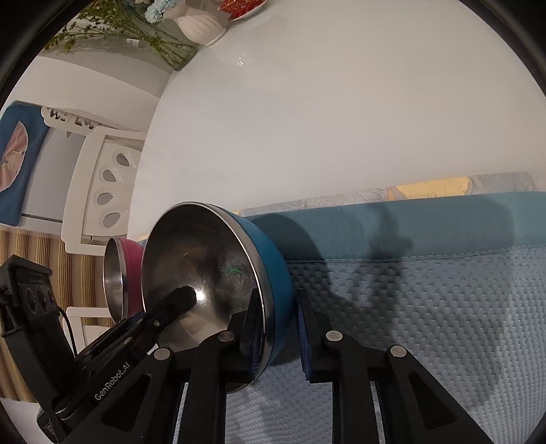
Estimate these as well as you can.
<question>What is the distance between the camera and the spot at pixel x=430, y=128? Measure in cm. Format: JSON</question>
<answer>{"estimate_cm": 8.7}</answer>
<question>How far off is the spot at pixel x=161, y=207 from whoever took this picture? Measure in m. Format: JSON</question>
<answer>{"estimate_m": 0.244}</answer>
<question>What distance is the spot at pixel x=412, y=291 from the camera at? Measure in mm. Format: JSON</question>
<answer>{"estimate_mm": 83}</answer>
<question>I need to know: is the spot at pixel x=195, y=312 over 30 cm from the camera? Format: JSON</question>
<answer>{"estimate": false}</answer>
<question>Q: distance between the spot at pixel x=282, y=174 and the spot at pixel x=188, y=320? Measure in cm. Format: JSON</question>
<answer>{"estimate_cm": 13.5}</answer>
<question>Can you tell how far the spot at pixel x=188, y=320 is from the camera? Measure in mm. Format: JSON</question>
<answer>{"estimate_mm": 155}</answer>
